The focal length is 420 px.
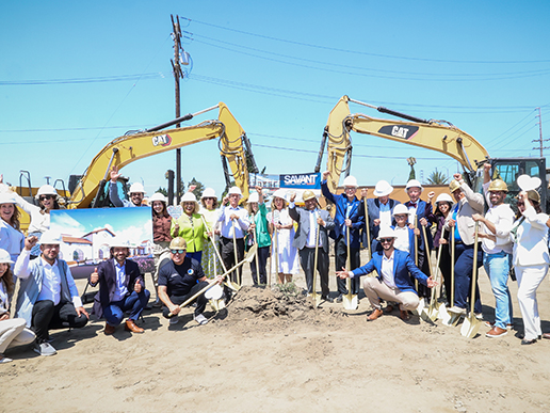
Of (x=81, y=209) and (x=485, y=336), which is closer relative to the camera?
(x=485, y=336)

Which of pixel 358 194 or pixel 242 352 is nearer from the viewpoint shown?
pixel 242 352

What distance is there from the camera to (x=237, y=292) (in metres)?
6.17

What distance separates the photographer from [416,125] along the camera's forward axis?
8674 mm

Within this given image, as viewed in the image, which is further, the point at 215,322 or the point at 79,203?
the point at 79,203

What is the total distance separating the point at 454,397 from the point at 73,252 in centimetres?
626

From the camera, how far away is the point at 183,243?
5.75 m

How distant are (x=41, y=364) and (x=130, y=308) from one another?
3.99ft

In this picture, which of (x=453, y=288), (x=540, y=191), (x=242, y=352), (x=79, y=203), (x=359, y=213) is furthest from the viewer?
(x=540, y=191)

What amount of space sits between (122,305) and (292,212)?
2.81 metres

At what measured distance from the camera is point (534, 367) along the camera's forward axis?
12.8ft

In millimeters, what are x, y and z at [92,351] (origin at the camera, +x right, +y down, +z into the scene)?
(-2123, 1698, 5023)

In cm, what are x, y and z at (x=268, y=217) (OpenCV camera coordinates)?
(-11, 19, 722)

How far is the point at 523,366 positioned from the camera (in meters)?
3.96

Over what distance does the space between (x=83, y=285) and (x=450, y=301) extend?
7.15m

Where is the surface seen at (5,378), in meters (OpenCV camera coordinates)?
(-2.65, 1.70, 4.30)

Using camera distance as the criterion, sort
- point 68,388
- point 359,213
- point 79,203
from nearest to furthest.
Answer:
point 68,388, point 359,213, point 79,203

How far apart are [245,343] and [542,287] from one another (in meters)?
6.31

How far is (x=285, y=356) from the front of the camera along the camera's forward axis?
449 cm

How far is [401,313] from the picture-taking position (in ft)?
18.7

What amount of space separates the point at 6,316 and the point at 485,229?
568 centimetres

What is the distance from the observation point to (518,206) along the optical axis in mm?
4640

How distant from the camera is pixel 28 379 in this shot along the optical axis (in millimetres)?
4259
